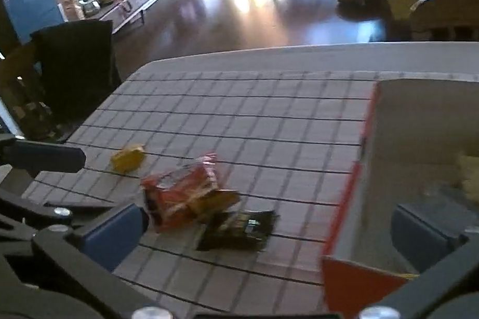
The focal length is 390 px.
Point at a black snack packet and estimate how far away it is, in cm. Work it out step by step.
Location: (239, 230)
Opposite edges: (237, 211), (237, 249)
Size in pixels = 249 − 211 = 38 px
Actual size ≈ 3.6 cm
Depth = focal length × actual size ÷ size in pixels = 390 × 3.6 ÷ 38 = 36.9 cm
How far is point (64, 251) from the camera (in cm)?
7.2
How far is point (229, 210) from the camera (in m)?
0.421
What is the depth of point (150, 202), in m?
0.423
